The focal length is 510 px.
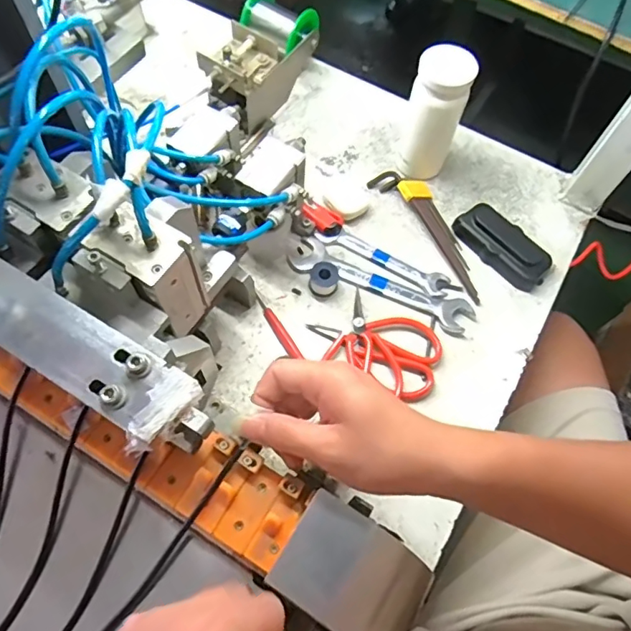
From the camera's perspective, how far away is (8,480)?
0.326 metres

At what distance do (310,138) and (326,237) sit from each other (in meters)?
0.147

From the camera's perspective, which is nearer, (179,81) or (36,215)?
(36,215)

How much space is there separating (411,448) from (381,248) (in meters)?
0.307

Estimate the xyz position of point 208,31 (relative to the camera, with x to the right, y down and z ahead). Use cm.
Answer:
(-14.4, -38.1, 68.4)

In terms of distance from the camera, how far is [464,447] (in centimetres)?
30.1

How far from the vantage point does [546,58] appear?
89.6cm

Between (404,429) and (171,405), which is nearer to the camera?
(171,405)

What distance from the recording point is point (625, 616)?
442mm

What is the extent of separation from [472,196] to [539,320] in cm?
16.3

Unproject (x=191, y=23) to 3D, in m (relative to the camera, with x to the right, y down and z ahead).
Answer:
(-0.168, -0.395, 0.691)

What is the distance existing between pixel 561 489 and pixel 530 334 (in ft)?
0.816

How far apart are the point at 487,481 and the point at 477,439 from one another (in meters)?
0.025

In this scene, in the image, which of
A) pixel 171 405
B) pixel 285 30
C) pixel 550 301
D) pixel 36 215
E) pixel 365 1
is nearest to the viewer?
pixel 171 405

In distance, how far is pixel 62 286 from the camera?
1.101 ft

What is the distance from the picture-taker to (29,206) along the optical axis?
0.336 meters

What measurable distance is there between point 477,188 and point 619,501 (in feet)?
1.282

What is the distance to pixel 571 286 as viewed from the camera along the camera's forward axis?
48.72 inches

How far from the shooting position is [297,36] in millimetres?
606

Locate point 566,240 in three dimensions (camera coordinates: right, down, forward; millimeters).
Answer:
(279, -83, 575)

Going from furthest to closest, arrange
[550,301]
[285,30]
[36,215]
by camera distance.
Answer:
1. [285,30]
2. [550,301]
3. [36,215]

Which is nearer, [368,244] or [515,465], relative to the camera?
[515,465]

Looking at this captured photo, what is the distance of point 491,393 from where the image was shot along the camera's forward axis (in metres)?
0.494
